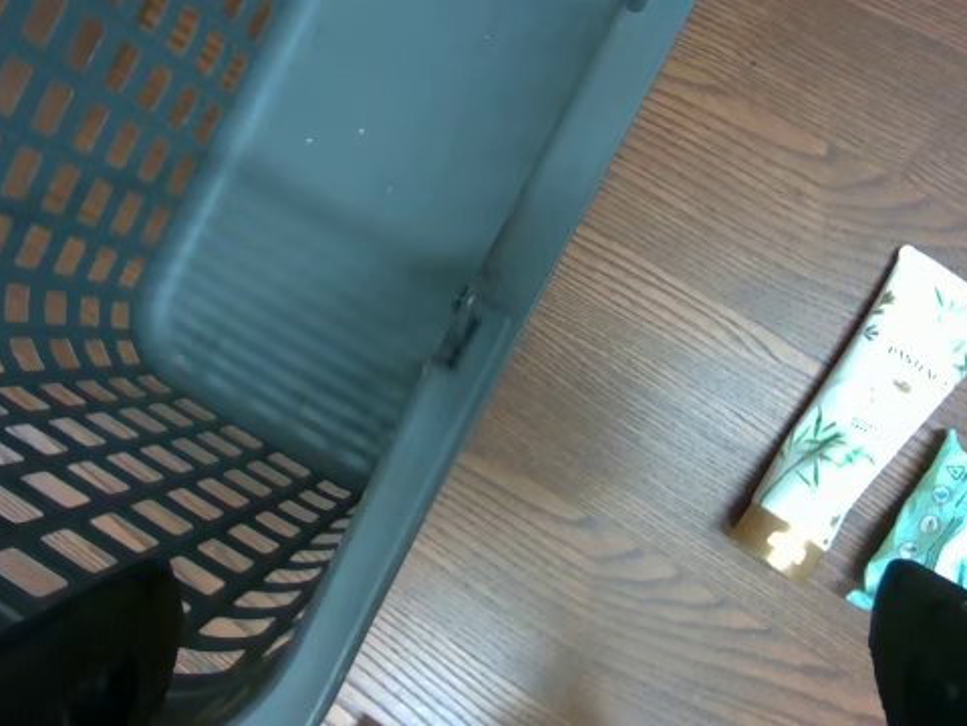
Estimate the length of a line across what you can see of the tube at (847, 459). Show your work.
True size ~ 21.2 cm
Endpoints: (778, 570), (960, 280)
Size in pixels = sqrt((960 - 778)**2 + (570 - 280)**2) = 342 px
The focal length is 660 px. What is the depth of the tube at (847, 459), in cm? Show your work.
Distance from the camera = focal length * true size / size in pixels = 660 * 21.2 / 342 = 40.9 cm
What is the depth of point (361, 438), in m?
0.45
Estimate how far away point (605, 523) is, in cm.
42.8
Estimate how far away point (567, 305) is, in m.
0.43
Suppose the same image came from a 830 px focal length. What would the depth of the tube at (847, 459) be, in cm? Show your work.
Distance from the camera = focal length * true size / size in pixels = 830 * 21.2 / 342 = 51.5 cm
